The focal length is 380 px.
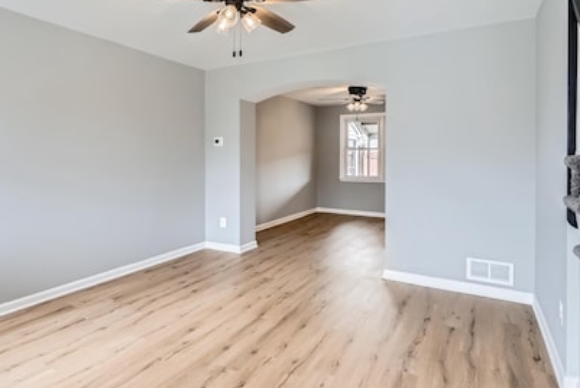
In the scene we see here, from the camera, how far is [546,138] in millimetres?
3031

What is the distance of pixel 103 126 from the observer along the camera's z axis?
3.66 meters

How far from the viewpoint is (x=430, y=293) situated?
3.97 m

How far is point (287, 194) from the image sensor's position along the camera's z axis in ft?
25.0

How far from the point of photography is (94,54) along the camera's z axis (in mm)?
3502

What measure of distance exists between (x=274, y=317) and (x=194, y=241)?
224 centimetres

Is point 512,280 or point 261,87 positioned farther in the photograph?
point 261,87

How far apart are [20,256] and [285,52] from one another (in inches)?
135

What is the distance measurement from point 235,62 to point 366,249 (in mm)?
3114

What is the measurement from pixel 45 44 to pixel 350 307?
3568 millimetres

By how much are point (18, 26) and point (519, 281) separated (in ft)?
16.0

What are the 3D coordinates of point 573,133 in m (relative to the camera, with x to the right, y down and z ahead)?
(1.47, -0.33, 2.23)

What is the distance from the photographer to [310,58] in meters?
4.47

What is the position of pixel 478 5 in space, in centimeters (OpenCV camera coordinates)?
(150, -155, 322)

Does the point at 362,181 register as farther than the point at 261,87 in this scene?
Yes

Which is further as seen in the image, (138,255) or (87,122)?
(138,255)

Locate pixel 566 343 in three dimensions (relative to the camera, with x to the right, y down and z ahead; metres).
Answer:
(1.50, 0.81, 2.46)

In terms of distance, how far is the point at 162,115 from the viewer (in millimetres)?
4432

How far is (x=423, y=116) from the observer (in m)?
4.02

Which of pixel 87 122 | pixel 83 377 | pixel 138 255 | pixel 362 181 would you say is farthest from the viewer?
pixel 362 181

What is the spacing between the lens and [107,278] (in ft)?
12.7

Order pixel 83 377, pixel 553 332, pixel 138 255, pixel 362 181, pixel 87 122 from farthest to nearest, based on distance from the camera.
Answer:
pixel 362 181 > pixel 138 255 > pixel 87 122 > pixel 553 332 > pixel 83 377

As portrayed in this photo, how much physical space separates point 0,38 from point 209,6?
5.66 ft
